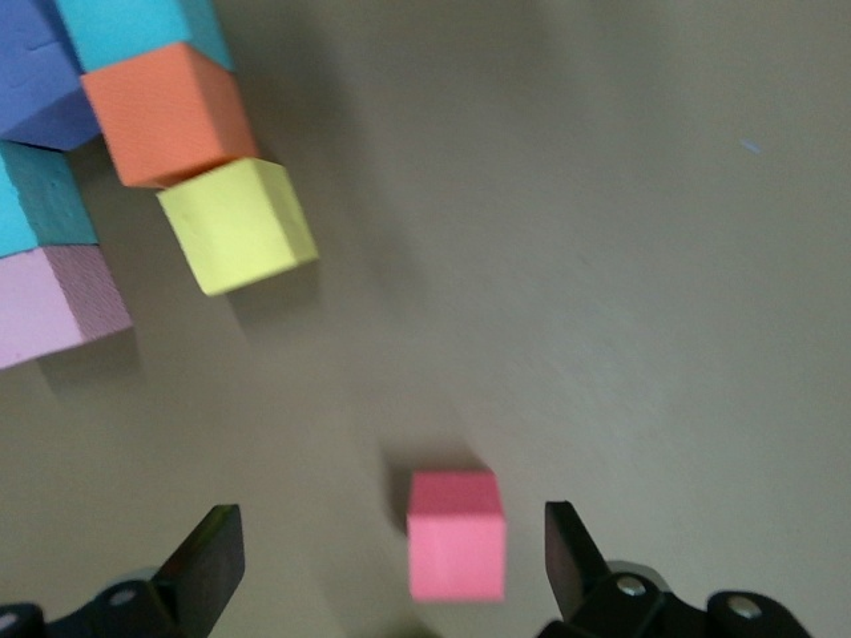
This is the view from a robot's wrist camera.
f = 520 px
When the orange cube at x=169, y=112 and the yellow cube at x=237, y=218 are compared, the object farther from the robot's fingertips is the orange cube.
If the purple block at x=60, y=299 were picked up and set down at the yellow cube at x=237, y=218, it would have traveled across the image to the right.
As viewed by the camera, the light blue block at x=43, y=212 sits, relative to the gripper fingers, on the left.
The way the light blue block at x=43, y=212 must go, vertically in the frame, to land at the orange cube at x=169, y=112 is up.
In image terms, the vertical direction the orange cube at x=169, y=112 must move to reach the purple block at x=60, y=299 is down.
